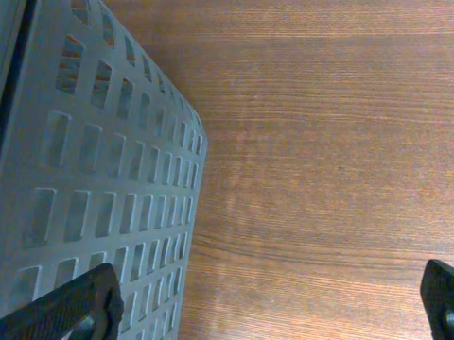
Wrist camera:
With respect to the gripper, is the grey perforated basket at (x=73, y=189) located on the left or on the right?
From what I can see, left.

Work out how far the grey perforated basket at (x=73, y=189) is from the camera's viewpoint.
I'd estimate 15.7 centimeters.

